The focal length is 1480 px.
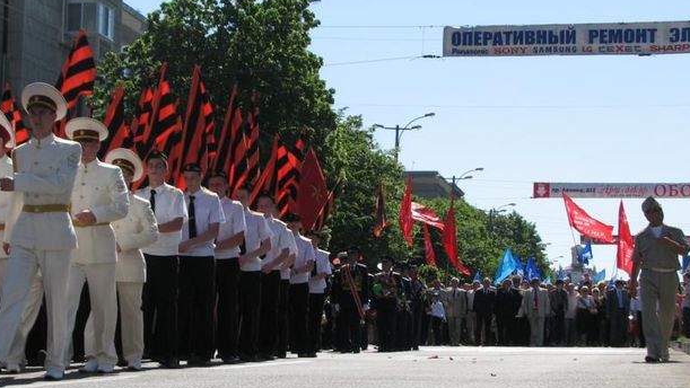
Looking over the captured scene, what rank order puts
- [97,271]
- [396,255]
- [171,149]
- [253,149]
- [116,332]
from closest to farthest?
1. [97,271]
2. [116,332]
3. [171,149]
4. [253,149]
5. [396,255]

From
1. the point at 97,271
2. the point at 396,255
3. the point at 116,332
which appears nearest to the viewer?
the point at 97,271

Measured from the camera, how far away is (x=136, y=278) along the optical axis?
43.4ft

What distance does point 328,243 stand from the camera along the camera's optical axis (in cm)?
5121

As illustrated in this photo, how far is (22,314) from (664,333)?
7818 mm

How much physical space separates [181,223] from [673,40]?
21.5 m

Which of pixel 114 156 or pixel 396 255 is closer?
pixel 114 156

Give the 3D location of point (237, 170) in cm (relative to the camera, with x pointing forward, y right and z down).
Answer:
(2020, -146, -32)

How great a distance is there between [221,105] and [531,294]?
443 inches

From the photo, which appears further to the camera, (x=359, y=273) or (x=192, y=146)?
(x=359, y=273)

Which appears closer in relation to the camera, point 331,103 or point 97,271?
point 97,271

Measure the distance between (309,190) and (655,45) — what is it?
37.3 feet

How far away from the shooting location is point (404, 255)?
7706 cm

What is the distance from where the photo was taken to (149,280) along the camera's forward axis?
46.5 ft

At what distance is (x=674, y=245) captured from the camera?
624 inches

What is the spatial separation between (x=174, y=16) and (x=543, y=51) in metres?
15.4

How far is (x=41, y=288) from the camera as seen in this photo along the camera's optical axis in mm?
12529

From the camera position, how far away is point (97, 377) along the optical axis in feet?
37.5

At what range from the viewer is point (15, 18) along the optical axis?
174 feet

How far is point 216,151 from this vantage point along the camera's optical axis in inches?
856

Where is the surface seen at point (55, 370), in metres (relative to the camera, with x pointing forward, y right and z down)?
(10.96, -2.15, 1.31)

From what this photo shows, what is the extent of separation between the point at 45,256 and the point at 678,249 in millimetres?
7463

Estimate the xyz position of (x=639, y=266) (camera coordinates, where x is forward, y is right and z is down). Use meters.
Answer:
(16.32, 3.23, 0.80)
